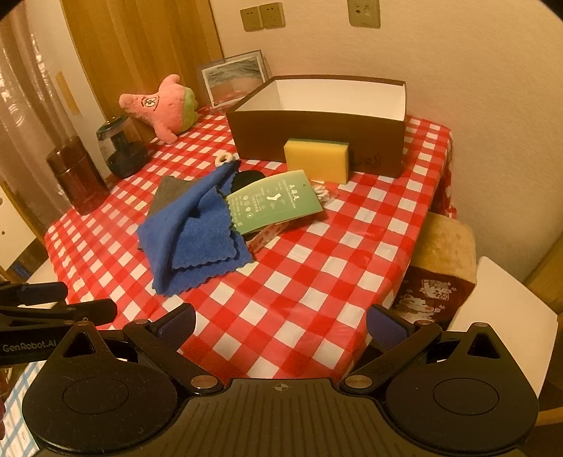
- Distance between the pink plush toy at x=160, y=105 and the grey cloth at x=169, y=193 please
(Unit: millimeters) Just the number.
= 356
- which is deeper the green card at x=274, y=201 or the grey cloth at x=169, y=193
= grey cloth
- Given the crumpled blue cloth at x=197, y=235 and the brown canister at x=77, y=175, return the one farther from the camera.
= brown canister
- What distance is the pink plush toy at x=160, y=105 from the camera at in millimeters? Just the number.
= 622
- Which one's nearer, the open brown box at x=316, y=127 or the cushion at x=439, y=253?
= open brown box
